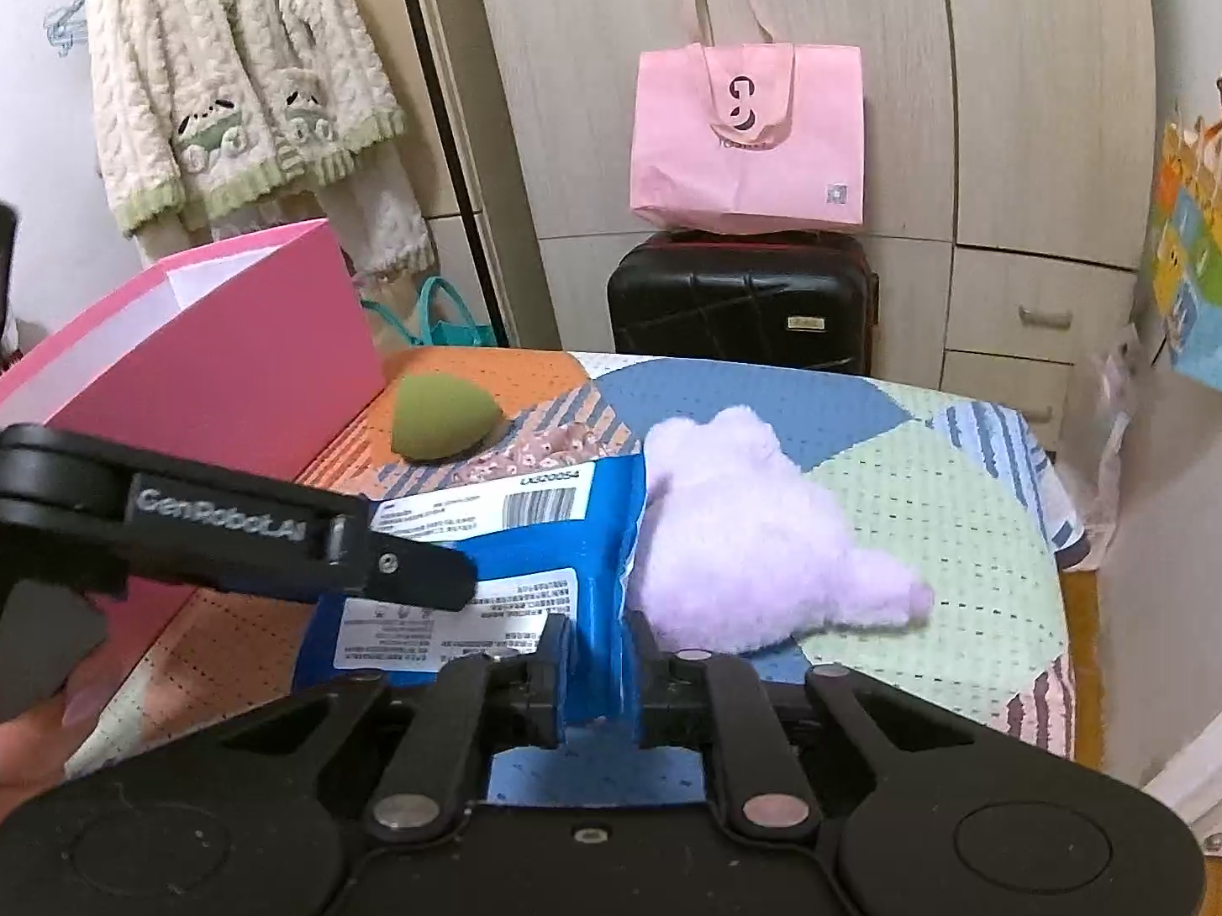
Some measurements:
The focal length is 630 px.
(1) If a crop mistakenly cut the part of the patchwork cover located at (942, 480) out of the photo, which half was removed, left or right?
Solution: Right.
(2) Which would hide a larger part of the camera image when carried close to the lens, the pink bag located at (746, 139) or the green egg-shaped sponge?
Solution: The pink bag.
